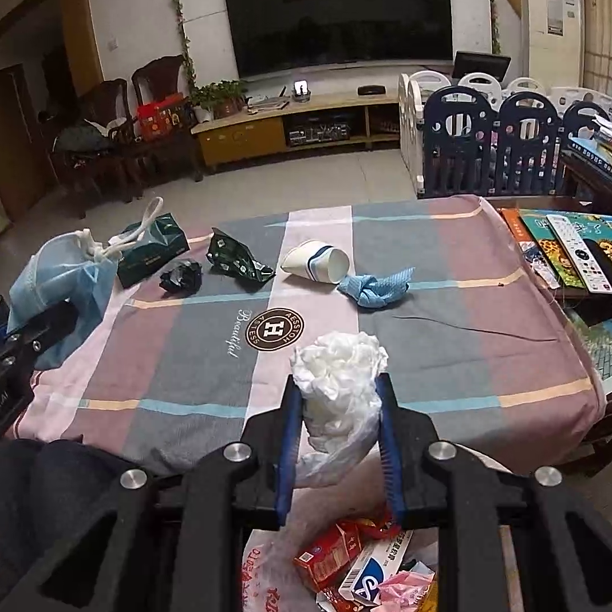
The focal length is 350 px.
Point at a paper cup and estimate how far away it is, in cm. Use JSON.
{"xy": [316, 261], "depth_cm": 51.5}
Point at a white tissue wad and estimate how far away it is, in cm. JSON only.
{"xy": [335, 372], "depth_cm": 10.9}
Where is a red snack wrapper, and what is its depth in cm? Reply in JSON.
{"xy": [325, 559], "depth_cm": 31.6}
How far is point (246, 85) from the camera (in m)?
2.337
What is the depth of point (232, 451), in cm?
7.8
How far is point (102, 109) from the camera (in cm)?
220.7
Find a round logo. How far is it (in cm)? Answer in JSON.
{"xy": [275, 328], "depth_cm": 47.9}
